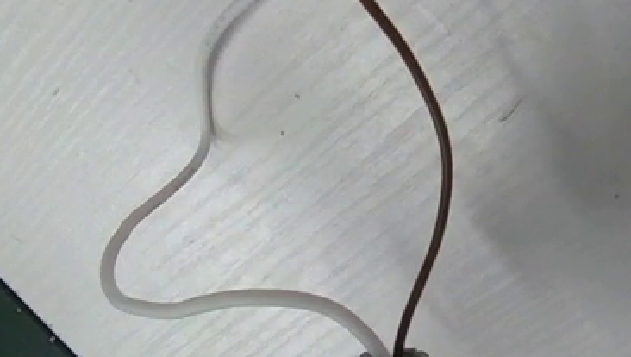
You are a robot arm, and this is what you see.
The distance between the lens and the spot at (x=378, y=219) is 19.0 centimeters.
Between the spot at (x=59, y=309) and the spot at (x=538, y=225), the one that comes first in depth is the spot at (x=538, y=225).
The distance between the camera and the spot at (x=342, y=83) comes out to 18.0 centimeters.
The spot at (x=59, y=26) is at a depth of 20.6 centimeters.
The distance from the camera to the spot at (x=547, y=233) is 17.3 centimeters.
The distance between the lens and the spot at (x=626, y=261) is 16.7 centimeters.
